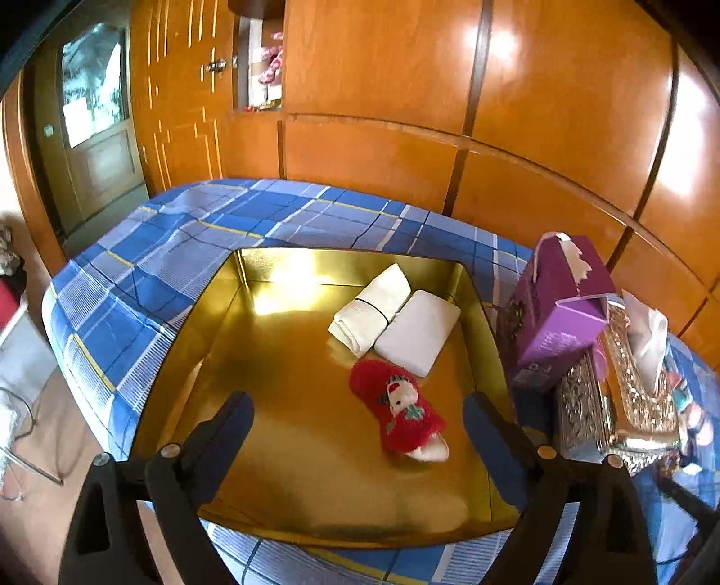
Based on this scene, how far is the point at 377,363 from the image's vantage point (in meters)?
0.23

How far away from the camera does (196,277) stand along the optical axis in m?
0.33

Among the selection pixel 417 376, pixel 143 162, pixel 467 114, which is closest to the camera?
pixel 417 376

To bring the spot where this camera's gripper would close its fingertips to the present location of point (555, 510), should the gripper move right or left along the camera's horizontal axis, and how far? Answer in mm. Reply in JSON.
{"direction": "right", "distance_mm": 48}

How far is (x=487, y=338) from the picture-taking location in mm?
232

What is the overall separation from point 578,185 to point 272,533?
628 mm

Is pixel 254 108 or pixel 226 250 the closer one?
pixel 226 250

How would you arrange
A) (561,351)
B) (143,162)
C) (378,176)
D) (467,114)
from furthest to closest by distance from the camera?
1. (143,162)
2. (378,176)
3. (467,114)
4. (561,351)

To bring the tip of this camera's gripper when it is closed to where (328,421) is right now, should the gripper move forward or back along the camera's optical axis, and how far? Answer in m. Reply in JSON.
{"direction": "forward", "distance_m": 0.091}

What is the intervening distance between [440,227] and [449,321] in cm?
23.8

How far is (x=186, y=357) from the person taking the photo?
8.67 inches

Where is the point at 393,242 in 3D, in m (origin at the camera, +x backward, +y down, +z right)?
(-0.406, -0.108, 0.054)

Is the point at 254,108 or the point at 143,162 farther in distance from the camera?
the point at 143,162

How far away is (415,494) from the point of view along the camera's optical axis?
17.9cm

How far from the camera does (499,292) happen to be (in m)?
0.35

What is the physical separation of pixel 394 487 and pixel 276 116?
67.9 centimetres

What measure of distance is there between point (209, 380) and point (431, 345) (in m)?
0.22

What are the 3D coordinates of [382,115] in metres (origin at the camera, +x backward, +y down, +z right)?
(-0.416, -0.368, 0.046)

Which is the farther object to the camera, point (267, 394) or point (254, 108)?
point (254, 108)

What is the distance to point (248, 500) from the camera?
0.546 feet

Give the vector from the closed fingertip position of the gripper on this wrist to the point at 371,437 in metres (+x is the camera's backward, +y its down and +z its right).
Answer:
(-0.082, 0.067, 0.012)

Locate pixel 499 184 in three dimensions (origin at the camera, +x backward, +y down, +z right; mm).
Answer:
(-420, -238, 261)

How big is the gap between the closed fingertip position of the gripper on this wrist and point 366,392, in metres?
0.10

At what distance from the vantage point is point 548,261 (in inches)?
7.79

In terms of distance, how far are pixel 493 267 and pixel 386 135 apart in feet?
1.02

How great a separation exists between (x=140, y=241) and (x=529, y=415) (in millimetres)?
656

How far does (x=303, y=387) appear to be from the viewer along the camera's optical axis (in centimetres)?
24.2
